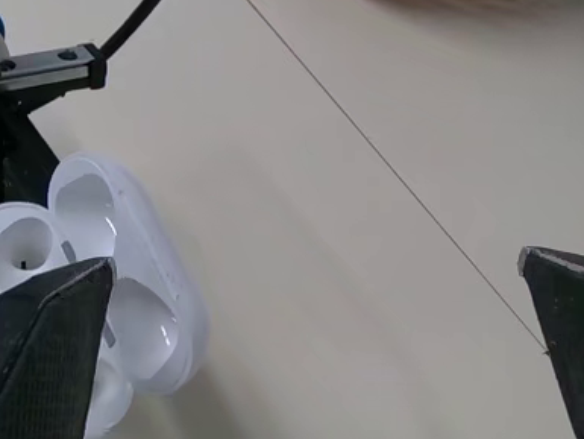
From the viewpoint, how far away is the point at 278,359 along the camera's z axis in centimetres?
27.3

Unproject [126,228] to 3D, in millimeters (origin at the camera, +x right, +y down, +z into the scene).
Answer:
(-36, 2, 129)

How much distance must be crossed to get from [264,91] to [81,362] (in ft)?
1.06

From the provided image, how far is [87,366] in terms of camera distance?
0.289 feet

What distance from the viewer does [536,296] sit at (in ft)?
0.33

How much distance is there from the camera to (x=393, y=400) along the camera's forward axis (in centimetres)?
26.5

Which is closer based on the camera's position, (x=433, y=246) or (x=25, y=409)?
(x=25, y=409)

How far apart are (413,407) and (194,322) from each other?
0.561ft

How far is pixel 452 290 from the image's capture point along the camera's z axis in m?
0.30

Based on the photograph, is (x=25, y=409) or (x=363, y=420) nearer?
(x=25, y=409)

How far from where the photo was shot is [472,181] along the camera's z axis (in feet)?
1.16

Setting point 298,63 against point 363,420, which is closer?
point 363,420

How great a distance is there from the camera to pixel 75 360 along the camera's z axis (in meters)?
0.08

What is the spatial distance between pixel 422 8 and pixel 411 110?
0.12m

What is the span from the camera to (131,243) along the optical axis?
0.419 ft

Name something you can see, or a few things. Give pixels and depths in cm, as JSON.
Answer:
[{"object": "case", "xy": [147, 327], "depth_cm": 12.4}]

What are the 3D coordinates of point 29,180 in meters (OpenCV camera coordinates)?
(-0.070, -0.010, 0.155)

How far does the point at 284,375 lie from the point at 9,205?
0.558 feet
